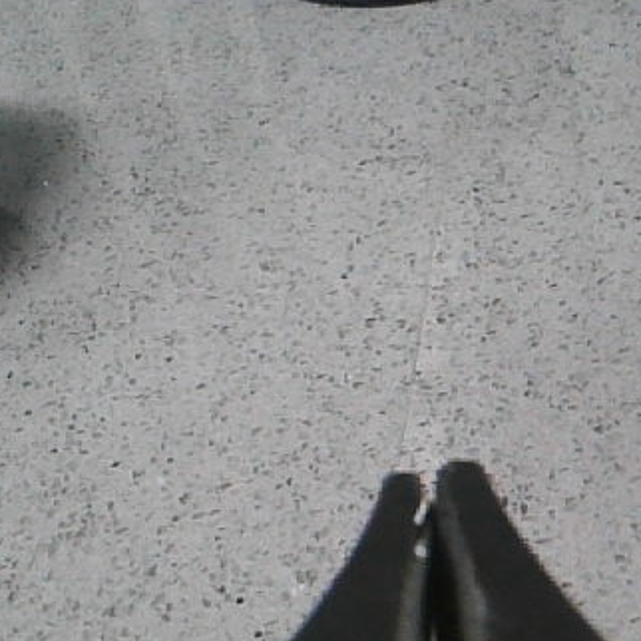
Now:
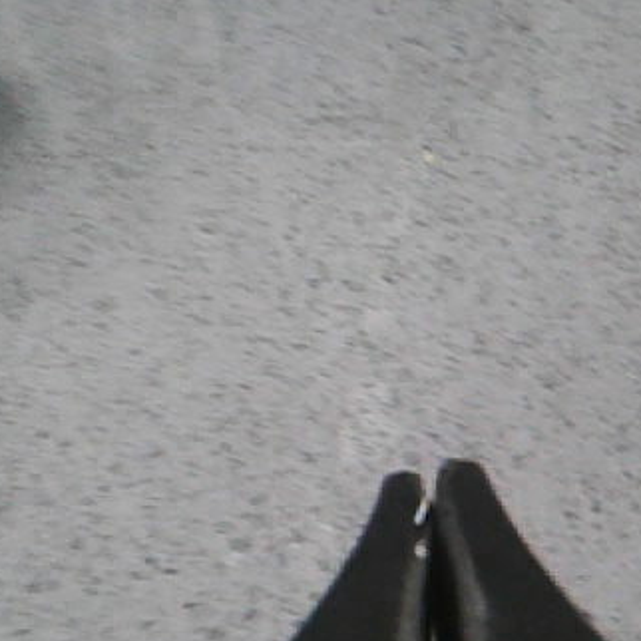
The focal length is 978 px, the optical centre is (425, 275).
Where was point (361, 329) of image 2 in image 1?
[415, 368]
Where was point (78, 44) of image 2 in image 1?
[141, 82]
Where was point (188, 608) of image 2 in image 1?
[257, 636]
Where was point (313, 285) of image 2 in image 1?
[369, 324]
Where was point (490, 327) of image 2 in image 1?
[540, 370]
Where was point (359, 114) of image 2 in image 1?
[412, 155]
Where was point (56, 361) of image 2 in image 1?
[127, 394]
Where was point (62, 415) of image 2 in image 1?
[134, 447]
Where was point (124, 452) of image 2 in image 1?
[193, 485]
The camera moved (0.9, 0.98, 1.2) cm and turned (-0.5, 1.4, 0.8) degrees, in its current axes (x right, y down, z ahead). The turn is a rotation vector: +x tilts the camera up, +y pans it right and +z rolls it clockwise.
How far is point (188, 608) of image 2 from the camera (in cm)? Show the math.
Match in image 1: (257, 636)
Lens distortion: small
Without the rotation = (257, 636) rotated by (0.5, -1.4, -0.8) degrees = (238, 630)
Parallax in x = 238 - 188 = 50 px
Pixels from centre = 238 - 425 = -187 px
Depth = (focal length × move right - pixels from centre × move ahead) / parallax = (978 × 0.9 - (-187) × 1.2) / 50 = (880.2 - (-224.4)) / 50 = 1104.6 / 50 = 22.1 cm
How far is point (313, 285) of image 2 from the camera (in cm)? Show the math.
Match in image 1: (369, 324)
Lens distortion: small
Without the rotation = (369, 324) rotated by (0.5, -1.4, -0.8) degrees = (346, 316)
Parallax in x = 346 - 313 = 33 px
Pixels from centre = 346 - 425 = -79 px
Depth = (focal length × move right - pixels from centre × move ahead) / parallax = (978 × 0.9 - (-79) × 1.2) / 33 = (880.2 - (-94.8)) / 33 = 975 / 33 = 29.5 cm
